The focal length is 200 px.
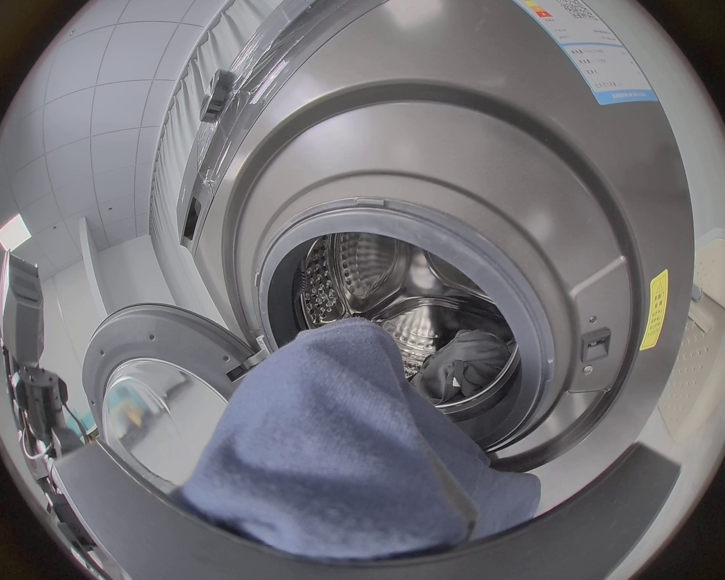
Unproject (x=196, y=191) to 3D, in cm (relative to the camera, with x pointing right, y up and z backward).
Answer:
(-22.2, 13.1, -19.5)

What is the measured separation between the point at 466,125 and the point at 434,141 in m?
0.019

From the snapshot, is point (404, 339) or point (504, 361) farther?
point (404, 339)

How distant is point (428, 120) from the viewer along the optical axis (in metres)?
0.081

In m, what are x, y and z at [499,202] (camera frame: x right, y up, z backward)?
(0.071, 0.046, -0.085)

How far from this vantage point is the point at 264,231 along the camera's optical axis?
182 mm

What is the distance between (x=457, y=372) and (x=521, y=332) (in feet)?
0.576

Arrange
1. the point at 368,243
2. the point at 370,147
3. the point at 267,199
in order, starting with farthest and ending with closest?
the point at 368,243 → the point at 267,199 → the point at 370,147

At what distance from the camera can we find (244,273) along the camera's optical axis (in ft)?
0.766

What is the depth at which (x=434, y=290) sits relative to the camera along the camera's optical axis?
1.409ft

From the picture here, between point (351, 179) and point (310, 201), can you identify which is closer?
point (351, 179)

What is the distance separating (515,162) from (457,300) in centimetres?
39.0

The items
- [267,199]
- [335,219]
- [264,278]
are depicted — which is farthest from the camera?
[264,278]

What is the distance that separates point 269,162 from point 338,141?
0.234 ft

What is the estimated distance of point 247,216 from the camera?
18.3 centimetres

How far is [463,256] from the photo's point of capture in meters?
0.102

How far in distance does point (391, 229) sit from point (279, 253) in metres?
0.111

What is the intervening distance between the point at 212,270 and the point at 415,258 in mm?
379

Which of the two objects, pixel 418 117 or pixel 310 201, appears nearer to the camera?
pixel 418 117

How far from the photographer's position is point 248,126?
0.122 meters

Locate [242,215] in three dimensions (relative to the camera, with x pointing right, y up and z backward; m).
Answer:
(-0.130, 0.081, -0.184)

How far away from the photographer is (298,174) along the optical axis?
0.134 meters

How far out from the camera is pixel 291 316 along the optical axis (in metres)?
0.275
